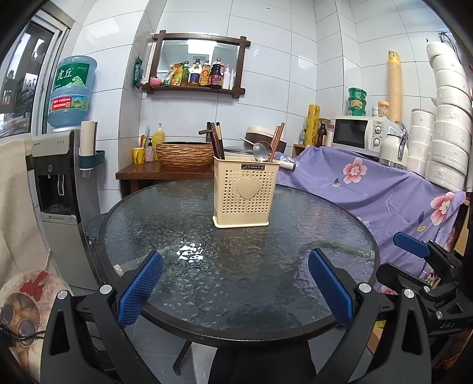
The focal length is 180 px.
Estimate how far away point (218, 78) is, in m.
1.084
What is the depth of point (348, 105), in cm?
104.8
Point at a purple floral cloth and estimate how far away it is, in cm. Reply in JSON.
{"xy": [391, 200], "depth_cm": 58.8}
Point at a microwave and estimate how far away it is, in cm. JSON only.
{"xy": [357, 133], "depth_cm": 91.0}
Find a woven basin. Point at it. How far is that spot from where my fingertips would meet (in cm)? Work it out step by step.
Where the fingertips would meet: pixel (236, 246), depth ≈ 13.1 cm
Woven basin: pixel (173, 154), depth ≈ 92.1 cm
Forward = object depth - fingertip depth = 92.1 - 13.1 = 79.0 cm
Right of the fingertips ≈ -34.2 cm
Down from the fingertips ≈ -28.0 cm
Total distance = √(forward² + right² + down²) = √(79.0² + (-34.2)² + (-28.0)²) = 90.5 cm
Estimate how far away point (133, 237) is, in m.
0.334
